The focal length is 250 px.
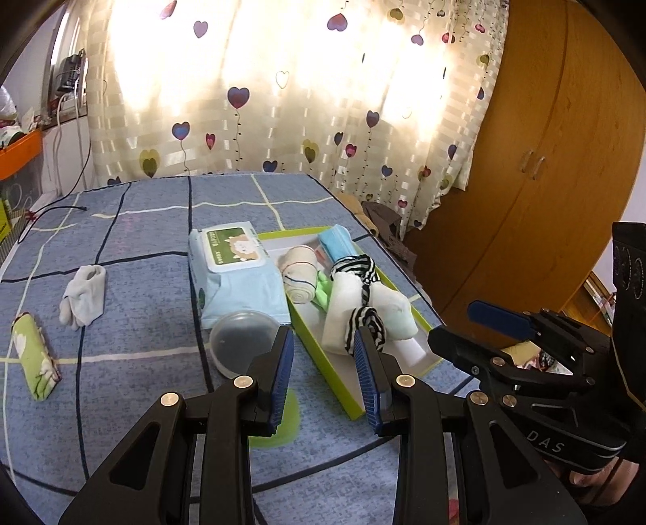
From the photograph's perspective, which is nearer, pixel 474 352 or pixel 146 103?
pixel 474 352

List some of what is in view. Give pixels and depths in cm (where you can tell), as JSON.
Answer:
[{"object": "grey sock", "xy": [85, 295]}, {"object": "wipes pack", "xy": [238, 275], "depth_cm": 24.2}, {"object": "clear tub", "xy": [244, 343]}, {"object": "green roll", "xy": [34, 358]}]

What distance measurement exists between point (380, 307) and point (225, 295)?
180 mm

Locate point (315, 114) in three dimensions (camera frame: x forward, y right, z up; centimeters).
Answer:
(62.6, -1.7, 46.0)

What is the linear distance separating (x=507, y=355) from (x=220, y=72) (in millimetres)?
753

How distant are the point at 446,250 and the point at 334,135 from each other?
703 millimetres

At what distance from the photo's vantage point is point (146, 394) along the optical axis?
0.178m

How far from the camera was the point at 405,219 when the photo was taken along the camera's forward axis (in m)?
1.045

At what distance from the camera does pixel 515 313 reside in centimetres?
13.6

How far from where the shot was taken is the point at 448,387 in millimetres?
271

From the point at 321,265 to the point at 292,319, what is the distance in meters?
0.104

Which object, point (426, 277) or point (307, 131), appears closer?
point (307, 131)

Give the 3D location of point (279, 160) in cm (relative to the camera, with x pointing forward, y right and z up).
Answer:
(68.6, -12.5, 33.2)

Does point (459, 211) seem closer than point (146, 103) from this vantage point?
No

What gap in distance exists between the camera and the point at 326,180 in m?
0.789

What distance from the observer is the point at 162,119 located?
418mm

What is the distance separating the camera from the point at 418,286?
1.313ft

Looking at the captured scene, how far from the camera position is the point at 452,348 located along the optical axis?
0.124m
